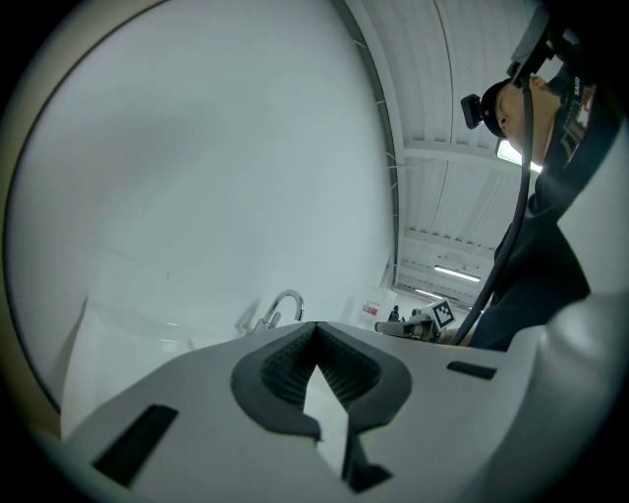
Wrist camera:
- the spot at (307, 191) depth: 62.1 cm
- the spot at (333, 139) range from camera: 67.7 cm
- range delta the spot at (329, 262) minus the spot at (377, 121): -18.0 cm
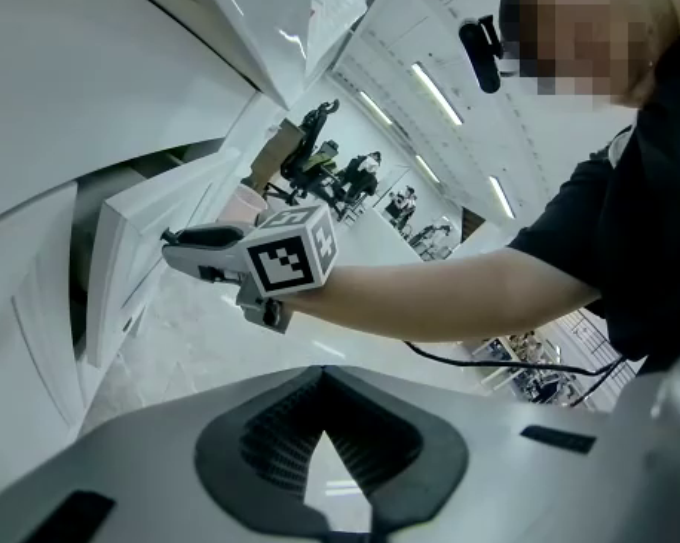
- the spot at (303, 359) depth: 105.1 cm
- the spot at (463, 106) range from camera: 297.5 cm
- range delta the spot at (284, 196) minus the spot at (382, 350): 55.7 cm
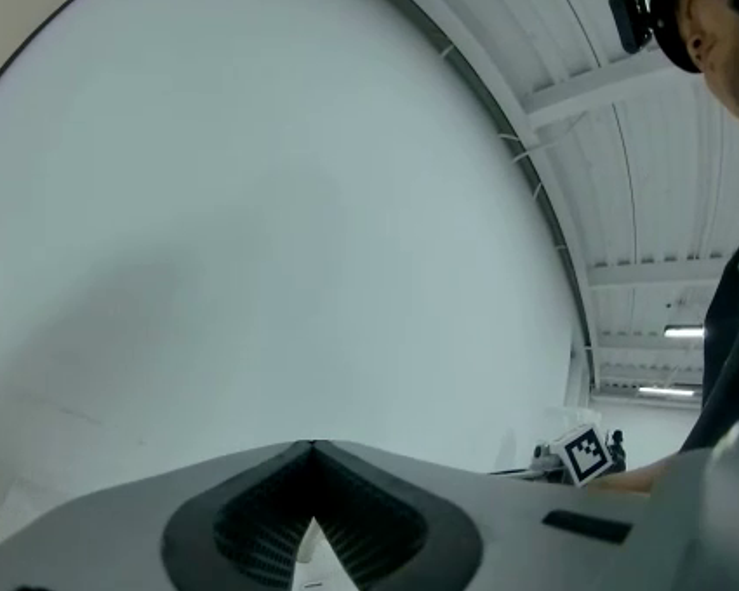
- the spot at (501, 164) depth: 153.9 cm
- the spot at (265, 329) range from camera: 45.1 cm
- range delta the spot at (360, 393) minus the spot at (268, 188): 10.7 cm
